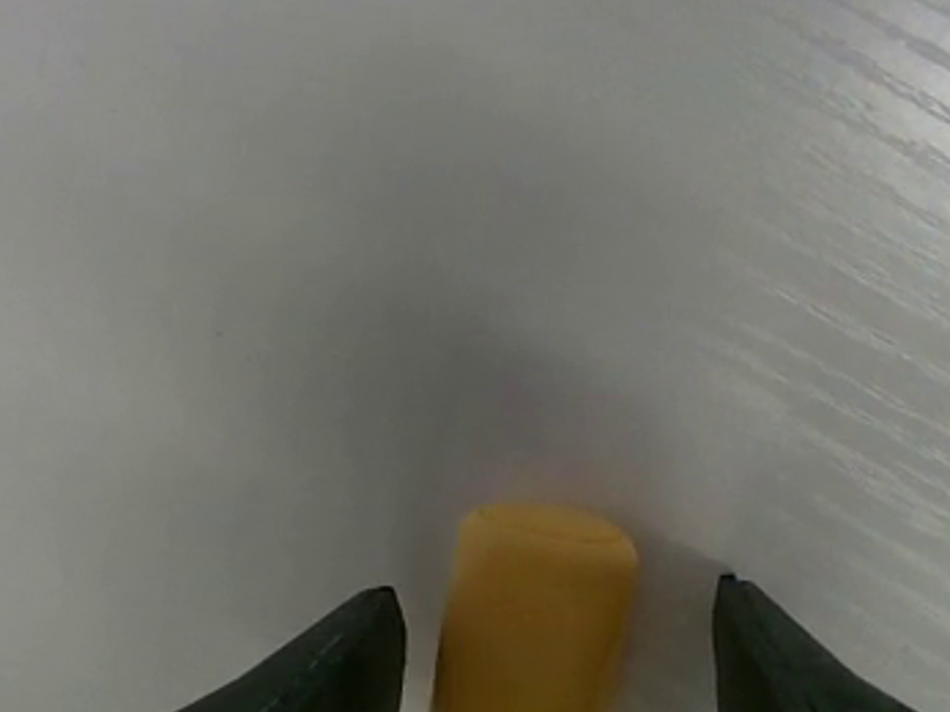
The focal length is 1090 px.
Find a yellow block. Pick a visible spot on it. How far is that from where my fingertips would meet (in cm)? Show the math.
Where the fingertips would meet: pixel (556, 608), depth ≈ 14.9 cm
Yellow block: pixel (543, 581), depth ≈ 13.6 cm
Ahead = object depth - fingertip depth = 13.6 - 14.9 = -1.3 cm
Right of the fingertips ≈ -0.1 cm
Down from the fingertips ≈ -0.5 cm
Distance = sqrt(ahead^2 + right^2 + down^2) = sqrt((-1.3)^2 + (-0.1)^2 + (-0.5)^2) = 1.4 cm
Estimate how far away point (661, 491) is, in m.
0.151
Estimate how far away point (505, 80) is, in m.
0.140
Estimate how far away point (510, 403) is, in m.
0.150
